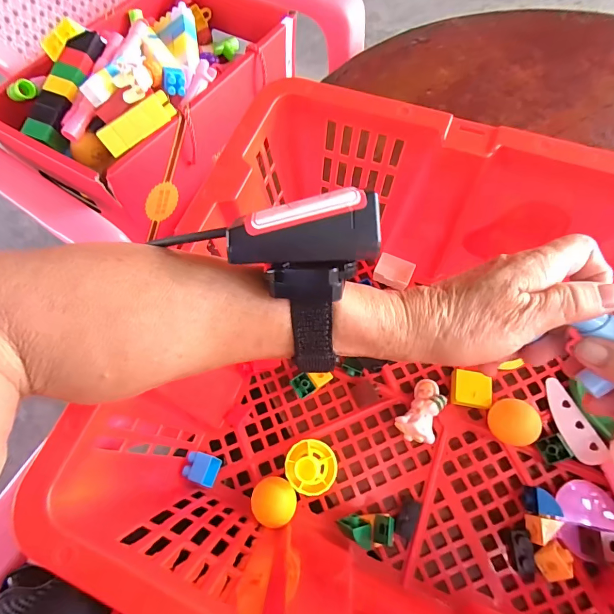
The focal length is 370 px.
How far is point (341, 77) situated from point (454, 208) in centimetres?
31.9

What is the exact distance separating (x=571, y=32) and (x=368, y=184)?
47.5cm

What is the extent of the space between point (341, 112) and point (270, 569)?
0.328 m

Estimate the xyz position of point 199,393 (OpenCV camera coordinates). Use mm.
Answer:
(-104, 83, 356)

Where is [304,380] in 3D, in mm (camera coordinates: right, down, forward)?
(-3, 67, 341)

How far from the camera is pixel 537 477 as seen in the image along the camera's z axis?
0.336m

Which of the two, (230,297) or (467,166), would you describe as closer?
(230,297)

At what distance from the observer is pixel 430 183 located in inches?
12.07

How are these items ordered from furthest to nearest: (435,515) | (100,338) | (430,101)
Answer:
(430,101), (435,515), (100,338)

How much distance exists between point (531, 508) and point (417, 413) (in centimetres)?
11.0

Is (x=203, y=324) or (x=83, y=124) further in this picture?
(x=83, y=124)

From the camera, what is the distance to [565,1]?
134.0 centimetres

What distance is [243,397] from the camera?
0.361 metres

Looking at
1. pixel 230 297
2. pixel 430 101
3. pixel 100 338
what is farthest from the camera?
pixel 430 101

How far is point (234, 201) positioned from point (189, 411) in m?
0.202

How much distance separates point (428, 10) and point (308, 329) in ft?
5.501

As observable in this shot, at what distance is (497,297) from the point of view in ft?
0.629

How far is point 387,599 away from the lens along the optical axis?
0.269m

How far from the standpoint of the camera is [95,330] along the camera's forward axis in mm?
158

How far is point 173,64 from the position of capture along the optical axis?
0.442m

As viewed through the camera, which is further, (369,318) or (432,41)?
(432,41)

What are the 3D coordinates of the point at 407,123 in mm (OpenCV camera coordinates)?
(74, -138, 284)

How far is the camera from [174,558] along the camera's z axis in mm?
202
